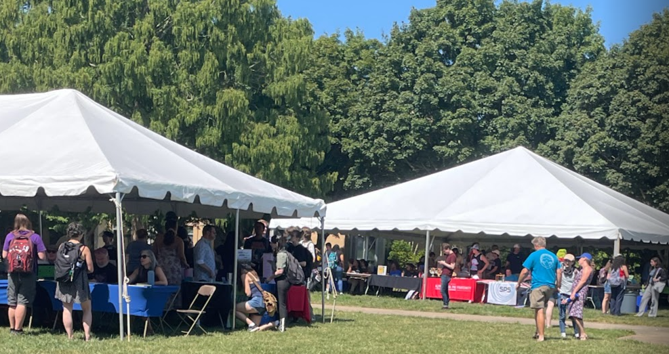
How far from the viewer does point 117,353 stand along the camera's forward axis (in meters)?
10.4

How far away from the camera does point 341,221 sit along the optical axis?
23.8 meters

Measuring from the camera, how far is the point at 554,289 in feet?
43.9

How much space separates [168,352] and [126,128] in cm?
459

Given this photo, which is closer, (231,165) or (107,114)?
(107,114)

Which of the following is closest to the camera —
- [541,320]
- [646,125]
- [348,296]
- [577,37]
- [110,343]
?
[110,343]

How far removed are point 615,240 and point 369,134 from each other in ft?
53.7

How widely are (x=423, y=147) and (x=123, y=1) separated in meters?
12.2

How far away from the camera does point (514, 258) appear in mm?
23781

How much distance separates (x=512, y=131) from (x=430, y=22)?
19.8ft

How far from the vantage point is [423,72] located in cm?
3628

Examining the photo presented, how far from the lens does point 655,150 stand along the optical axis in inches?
1176

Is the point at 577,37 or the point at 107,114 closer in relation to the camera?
the point at 107,114

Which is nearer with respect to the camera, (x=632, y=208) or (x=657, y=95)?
(x=632, y=208)

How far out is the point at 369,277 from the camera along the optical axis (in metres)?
24.8

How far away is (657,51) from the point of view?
28328mm

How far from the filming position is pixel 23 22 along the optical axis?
1233 inches

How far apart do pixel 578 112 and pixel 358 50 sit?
34.8ft

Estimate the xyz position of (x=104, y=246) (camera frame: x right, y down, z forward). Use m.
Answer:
(-3.74, 1.14, 15.41)

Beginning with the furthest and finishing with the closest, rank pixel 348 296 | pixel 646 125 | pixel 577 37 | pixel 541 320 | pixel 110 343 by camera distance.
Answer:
pixel 577 37 > pixel 646 125 > pixel 348 296 > pixel 541 320 > pixel 110 343

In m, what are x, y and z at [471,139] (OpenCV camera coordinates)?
(5.23, -1.42, 36.16)

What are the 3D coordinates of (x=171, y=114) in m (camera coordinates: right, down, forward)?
(-5.35, -2.04, 30.97)

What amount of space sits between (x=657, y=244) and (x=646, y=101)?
582 centimetres
